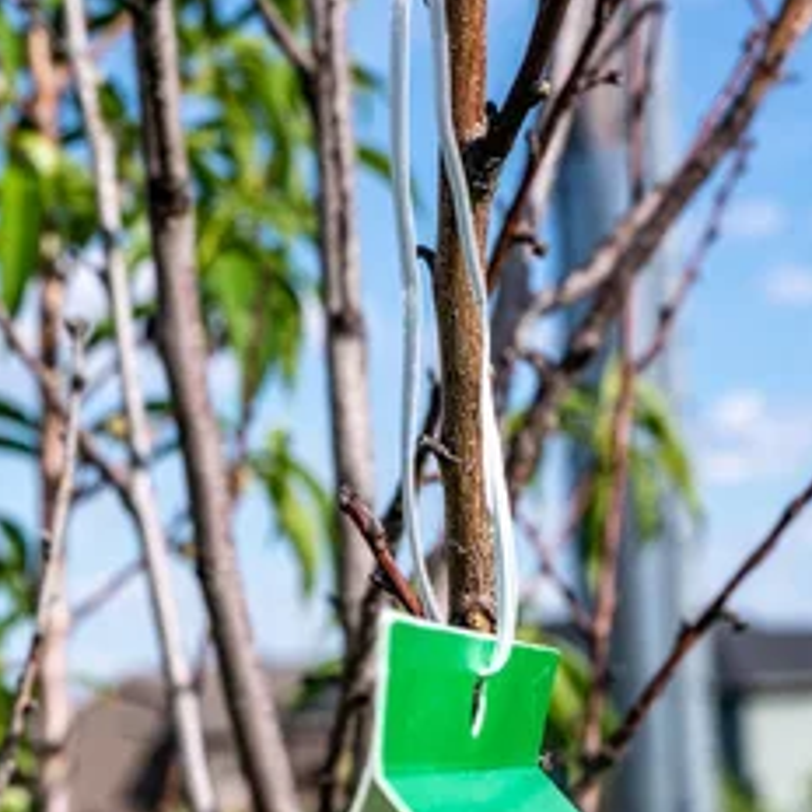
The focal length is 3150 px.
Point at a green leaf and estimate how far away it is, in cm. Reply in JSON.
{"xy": [19, 229], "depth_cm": 120.1}
